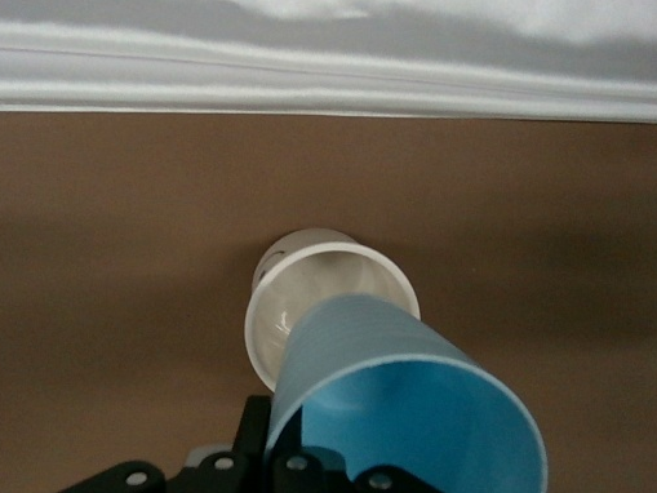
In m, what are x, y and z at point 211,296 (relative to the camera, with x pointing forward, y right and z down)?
(0.338, -0.080, 0.034)

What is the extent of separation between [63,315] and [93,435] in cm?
9.0

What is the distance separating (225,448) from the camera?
12.4cm

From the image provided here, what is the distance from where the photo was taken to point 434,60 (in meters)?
0.327

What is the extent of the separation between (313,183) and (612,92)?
21.3 centimetres

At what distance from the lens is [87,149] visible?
311mm

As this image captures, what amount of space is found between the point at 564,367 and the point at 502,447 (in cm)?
26.3

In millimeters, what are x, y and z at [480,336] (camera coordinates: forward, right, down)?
(369, 110, 65)

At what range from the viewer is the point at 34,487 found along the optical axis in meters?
0.343

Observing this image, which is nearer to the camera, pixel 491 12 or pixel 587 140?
pixel 491 12

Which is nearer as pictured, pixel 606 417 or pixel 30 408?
pixel 30 408

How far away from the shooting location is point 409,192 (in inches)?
13.54

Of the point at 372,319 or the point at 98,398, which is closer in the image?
the point at 372,319

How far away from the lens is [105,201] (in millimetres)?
318

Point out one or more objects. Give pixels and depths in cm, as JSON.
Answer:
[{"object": "blue cup", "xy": [404, 418], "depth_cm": 19.6}]

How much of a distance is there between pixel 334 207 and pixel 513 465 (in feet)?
0.715

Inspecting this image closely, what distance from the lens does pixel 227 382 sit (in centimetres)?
35.0

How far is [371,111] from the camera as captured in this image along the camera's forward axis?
0.330 metres
